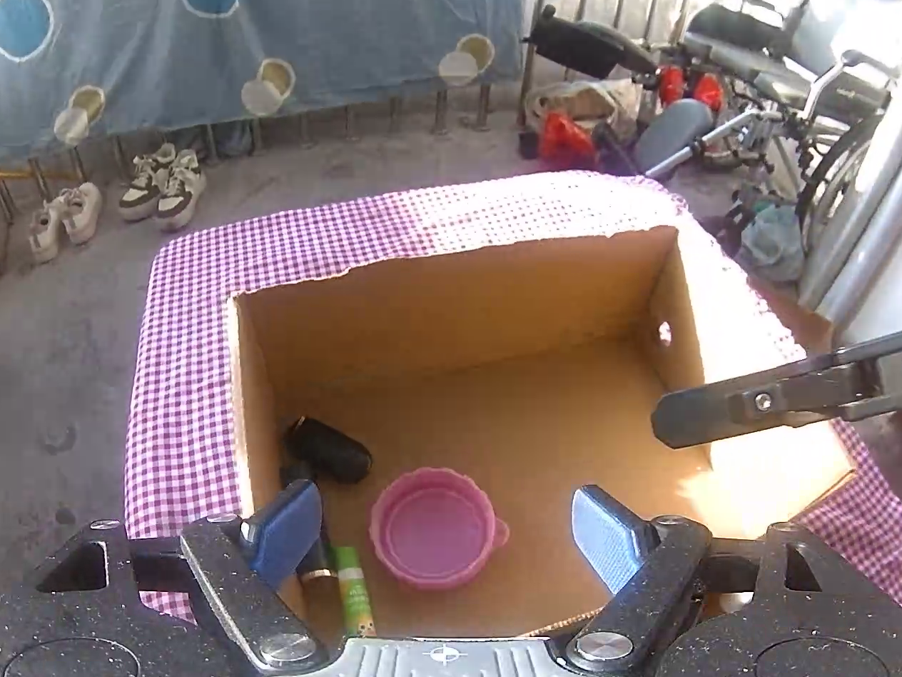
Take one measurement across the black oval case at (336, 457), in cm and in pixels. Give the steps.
Actual span ≈ 5.8 cm
Opposite edges: (285, 432), (369, 474)
Apparent span = √((369 - 285)² + (474 - 432)²) = 94 px
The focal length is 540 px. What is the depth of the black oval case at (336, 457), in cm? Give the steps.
Distance = focal length × actual span / apparent span = 540 × 5.8 / 94 = 33.3 cm
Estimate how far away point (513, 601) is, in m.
0.274
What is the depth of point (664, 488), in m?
0.322
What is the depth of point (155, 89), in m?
1.108
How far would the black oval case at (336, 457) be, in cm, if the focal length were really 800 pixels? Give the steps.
Distance = focal length × actual span / apparent span = 800 × 5.8 / 94 = 49.4 cm
